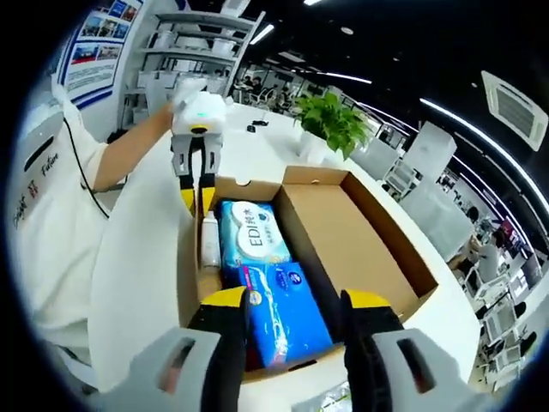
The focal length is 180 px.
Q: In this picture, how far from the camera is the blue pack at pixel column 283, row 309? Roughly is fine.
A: Close to 19 centimetres.
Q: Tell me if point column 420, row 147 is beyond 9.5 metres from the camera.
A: no
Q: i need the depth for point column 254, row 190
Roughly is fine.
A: Approximately 33 centimetres.
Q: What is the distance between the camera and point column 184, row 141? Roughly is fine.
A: Approximately 23 centimetres.
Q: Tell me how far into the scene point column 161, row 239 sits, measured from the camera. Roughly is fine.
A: The camera is 25 centimetres from point column 161, row 239.
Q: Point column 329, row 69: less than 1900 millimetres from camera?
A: no
